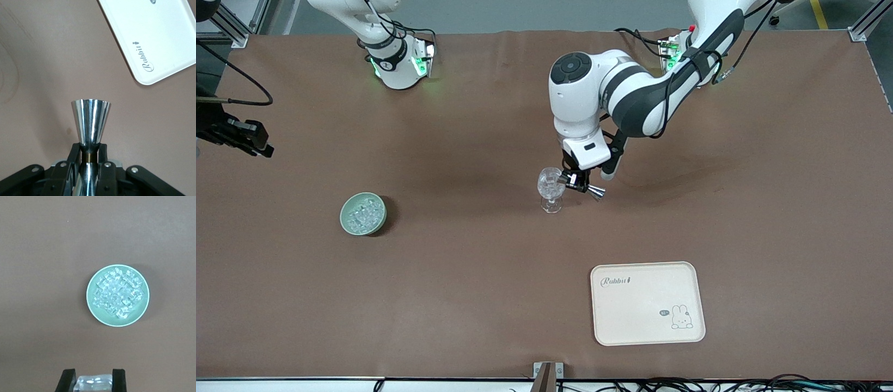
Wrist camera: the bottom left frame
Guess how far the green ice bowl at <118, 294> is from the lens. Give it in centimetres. 58.2cm
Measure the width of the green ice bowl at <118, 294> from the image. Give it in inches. 5.3in
